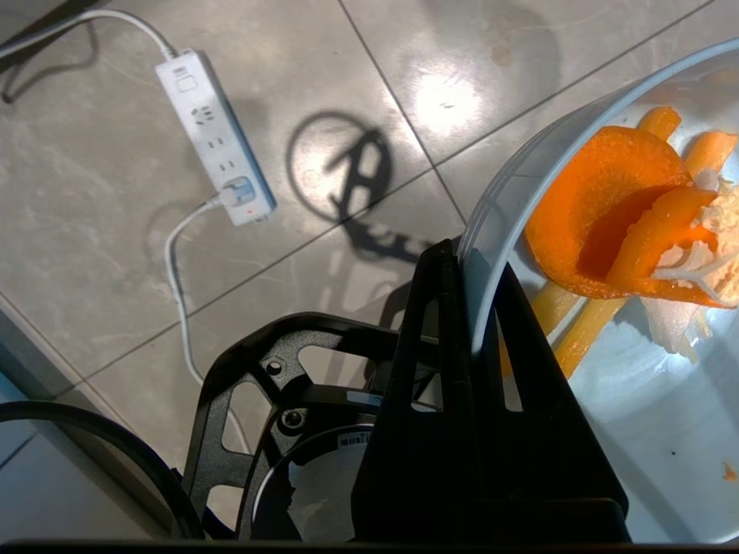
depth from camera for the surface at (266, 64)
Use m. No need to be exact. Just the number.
0.65

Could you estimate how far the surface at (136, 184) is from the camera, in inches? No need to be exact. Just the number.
28

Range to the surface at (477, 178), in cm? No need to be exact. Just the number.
70

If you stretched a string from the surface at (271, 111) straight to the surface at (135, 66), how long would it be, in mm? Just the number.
171

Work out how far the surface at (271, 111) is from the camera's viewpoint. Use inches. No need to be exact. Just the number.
26

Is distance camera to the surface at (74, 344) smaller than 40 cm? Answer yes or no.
No.

